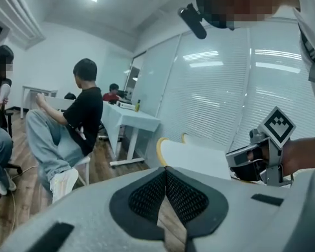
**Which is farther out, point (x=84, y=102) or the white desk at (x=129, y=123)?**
the white desk at (x=129, y=123)

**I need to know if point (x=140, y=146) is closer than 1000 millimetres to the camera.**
no

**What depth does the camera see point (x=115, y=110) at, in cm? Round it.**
roughly 116 centimetres

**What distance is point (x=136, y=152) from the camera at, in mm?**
roughly 1853 millimetres

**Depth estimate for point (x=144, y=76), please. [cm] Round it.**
roughly 194 centimetres

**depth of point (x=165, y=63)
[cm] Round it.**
roughly 148 centimetres

